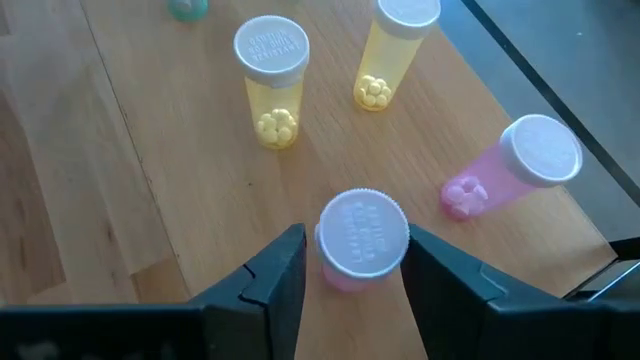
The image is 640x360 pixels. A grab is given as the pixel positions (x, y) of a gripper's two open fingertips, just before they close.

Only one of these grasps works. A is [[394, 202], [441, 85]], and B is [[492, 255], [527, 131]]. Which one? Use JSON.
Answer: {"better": "B", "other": "misses"}

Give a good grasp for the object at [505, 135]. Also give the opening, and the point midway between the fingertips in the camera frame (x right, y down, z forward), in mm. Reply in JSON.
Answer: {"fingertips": [[460, 132], [532, 228]], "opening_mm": 50, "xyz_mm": [72, -1, 139]}

